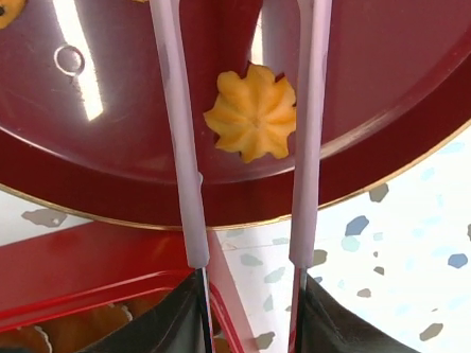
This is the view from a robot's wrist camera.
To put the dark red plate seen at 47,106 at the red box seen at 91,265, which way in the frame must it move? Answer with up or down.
down
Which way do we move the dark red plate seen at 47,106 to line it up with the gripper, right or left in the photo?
right
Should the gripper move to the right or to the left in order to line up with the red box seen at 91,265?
left
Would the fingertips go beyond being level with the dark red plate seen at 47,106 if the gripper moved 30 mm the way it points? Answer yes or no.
no
